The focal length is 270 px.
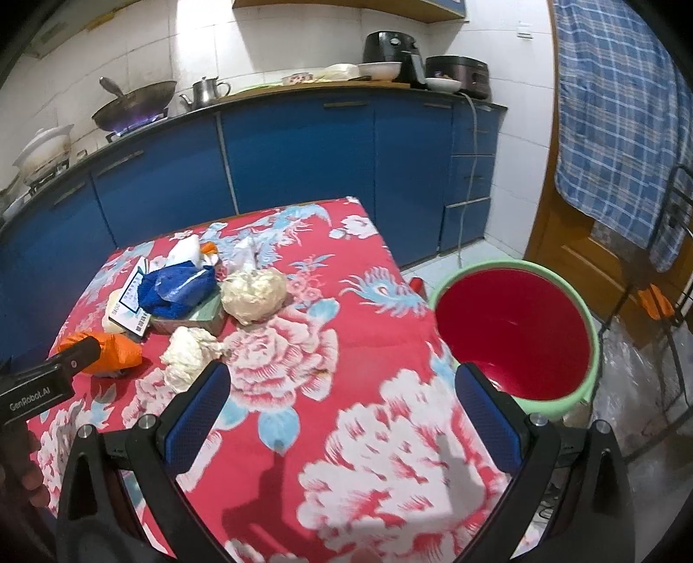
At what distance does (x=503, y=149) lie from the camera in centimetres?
103.2

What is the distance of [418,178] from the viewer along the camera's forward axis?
937 mm

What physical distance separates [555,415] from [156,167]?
866mm

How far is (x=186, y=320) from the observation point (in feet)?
0.751

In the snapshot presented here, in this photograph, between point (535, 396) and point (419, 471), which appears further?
point (535, 396)

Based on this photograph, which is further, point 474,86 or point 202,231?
point 474,86

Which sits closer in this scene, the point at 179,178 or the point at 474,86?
the point at 179,178

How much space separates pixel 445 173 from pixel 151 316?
1109mm

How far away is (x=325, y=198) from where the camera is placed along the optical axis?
803mm

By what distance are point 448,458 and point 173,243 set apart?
0.518 m

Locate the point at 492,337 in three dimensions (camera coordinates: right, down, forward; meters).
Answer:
(0.267, 0.091, 0.421)

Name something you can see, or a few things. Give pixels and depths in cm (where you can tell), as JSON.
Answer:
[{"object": "wok", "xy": [134, 104]}, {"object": "red bin", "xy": [516, 321], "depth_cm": 37.8}]

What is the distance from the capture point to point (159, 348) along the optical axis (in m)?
0.231

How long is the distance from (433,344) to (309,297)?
0.441 feet

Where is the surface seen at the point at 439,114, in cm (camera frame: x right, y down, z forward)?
(35.9, -65.2, 80.5)

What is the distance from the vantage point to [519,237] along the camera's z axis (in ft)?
3.841

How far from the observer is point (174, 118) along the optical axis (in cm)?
44.6

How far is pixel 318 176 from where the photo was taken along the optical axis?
75.1cm
